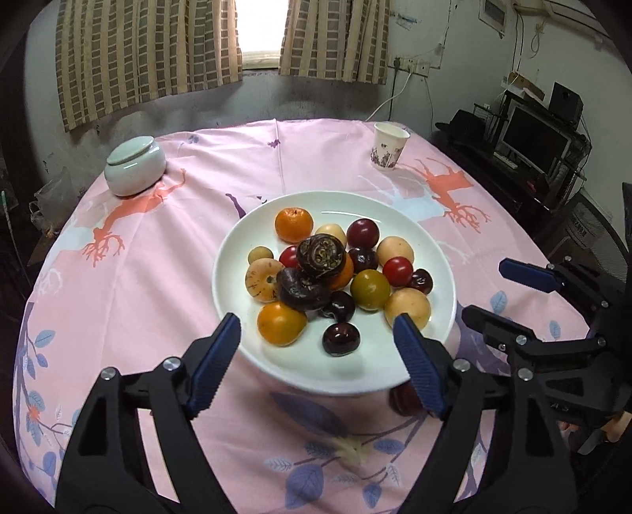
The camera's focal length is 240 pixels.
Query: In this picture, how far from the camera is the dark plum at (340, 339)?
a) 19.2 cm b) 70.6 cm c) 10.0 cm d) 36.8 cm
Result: a)
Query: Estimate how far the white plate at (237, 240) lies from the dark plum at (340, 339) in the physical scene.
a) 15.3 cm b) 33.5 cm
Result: a)
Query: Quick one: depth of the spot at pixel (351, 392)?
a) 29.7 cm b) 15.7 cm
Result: b)
